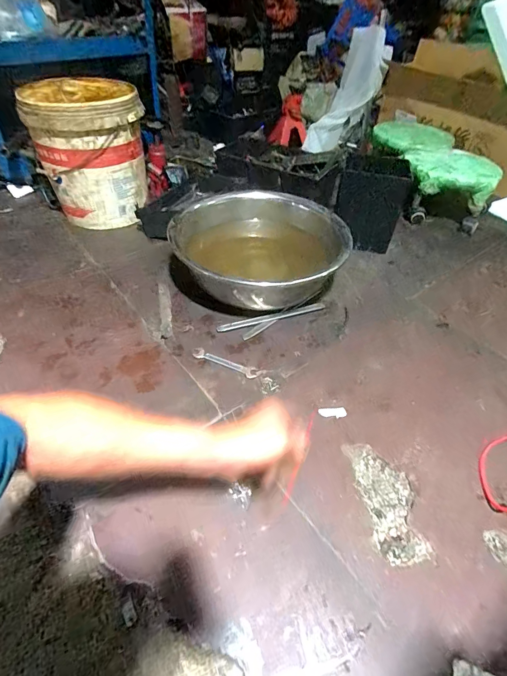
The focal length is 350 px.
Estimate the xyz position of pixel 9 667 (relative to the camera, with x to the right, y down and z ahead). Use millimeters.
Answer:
(-294, 396, 426)

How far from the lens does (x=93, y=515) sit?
52.4 centimetres

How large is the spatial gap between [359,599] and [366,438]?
0.24 meters

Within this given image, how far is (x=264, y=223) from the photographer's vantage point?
39.38 inches

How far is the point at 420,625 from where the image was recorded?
1.500 feet

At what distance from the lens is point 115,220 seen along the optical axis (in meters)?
1.06

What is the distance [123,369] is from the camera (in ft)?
2.34

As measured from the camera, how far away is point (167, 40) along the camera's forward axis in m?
1.46

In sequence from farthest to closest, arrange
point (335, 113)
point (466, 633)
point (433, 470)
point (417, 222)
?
point (335, 113), point (417, 222), point (433, 470), point (466, 633)

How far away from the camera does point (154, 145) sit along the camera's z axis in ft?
3.75

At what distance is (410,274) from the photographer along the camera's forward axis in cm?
100.0

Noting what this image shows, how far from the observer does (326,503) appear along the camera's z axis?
0.55m

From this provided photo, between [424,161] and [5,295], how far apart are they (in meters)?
1.28

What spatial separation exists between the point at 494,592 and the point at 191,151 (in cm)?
168.8

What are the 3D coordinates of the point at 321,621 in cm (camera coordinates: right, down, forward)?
(8.7, 36.4, 45.4)

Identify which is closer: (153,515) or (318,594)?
(318,594)

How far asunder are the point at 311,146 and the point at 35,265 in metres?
1.30

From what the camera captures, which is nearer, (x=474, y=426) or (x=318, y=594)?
(x=318, y=594)

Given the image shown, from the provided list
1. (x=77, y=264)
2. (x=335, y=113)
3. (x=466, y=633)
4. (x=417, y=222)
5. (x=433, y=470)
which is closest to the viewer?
(x=466, y=633)

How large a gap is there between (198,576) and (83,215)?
97.3 centimetres

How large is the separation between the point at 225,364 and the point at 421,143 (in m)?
1.16

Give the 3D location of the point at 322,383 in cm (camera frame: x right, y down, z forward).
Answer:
(13.6, 9.0, 69.5)

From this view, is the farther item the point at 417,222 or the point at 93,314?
the point at 417,222
